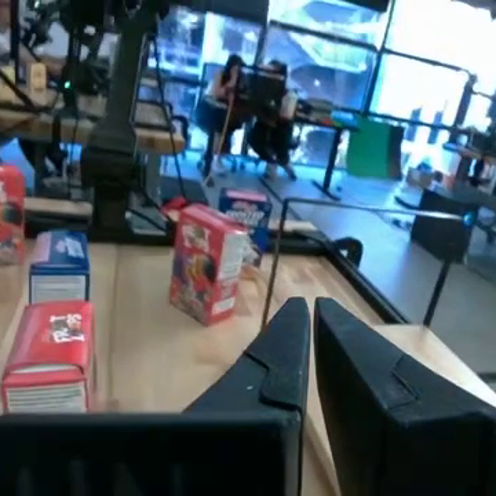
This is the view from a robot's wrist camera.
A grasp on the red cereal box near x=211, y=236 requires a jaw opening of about 8.2 cm.
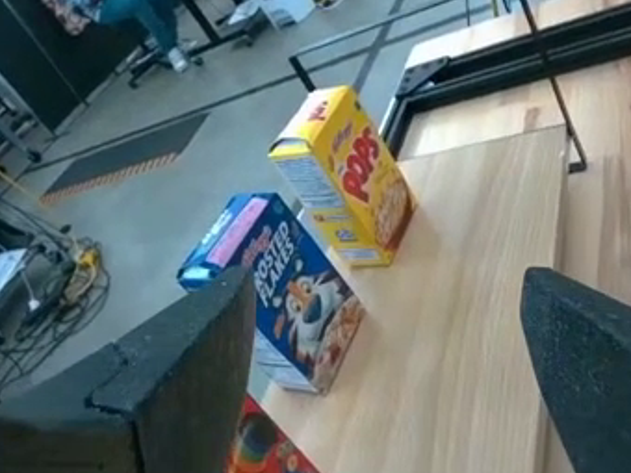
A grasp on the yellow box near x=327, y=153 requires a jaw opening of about 8.1 cm.
